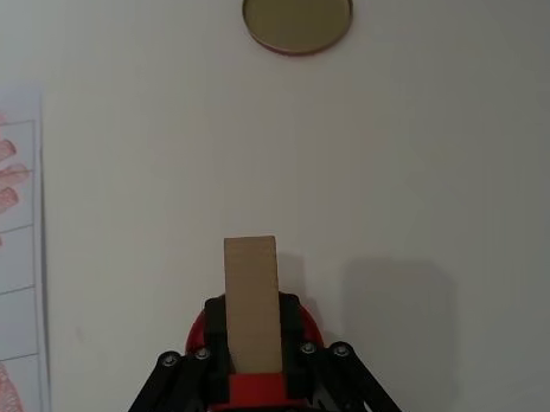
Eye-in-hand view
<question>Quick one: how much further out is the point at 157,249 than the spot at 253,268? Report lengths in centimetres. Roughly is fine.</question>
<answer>8</answer>
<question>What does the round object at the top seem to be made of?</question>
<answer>It seems to be made of metal, with a shiny gold-coloured look.</answer>
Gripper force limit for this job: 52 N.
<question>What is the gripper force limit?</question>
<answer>52 N</answer>
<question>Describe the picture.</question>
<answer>A black and red gripper holds a tan block over a pale surface, with a round gold-coloured lid or dish at the top and a sheet of paper with red marks on the left.</answer>
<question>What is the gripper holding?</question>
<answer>A tan wooden-looking block.</answer>
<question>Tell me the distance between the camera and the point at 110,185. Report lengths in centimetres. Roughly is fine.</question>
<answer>25</answer>
